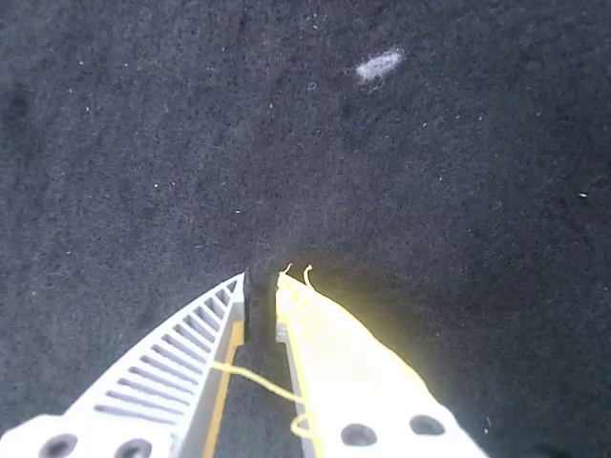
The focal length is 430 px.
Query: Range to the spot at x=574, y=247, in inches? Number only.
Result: 5.0
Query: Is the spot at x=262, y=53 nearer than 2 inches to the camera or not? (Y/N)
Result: N
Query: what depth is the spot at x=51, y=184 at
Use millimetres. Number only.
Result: 140
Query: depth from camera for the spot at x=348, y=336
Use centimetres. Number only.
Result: 9.8
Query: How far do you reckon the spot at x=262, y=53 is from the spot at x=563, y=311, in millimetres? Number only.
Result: 120
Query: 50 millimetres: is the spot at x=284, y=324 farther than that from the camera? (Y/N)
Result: Y
